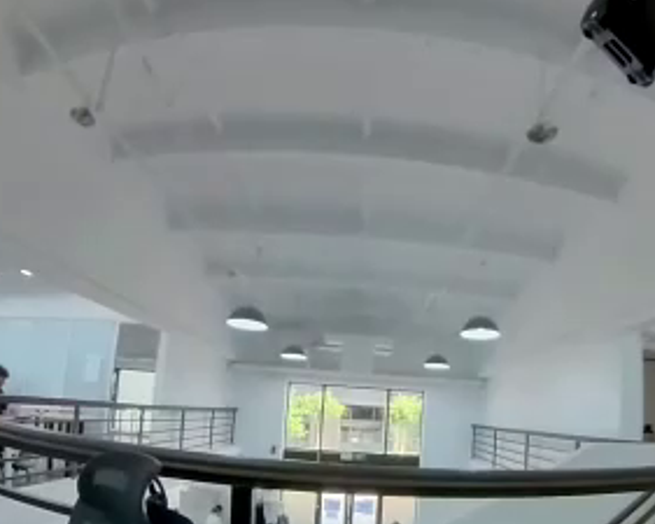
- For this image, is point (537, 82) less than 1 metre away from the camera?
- nope
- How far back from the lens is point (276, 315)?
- 7.53 metres
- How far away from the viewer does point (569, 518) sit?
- 1.76 metres
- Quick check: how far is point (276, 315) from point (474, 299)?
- 4.04 metres
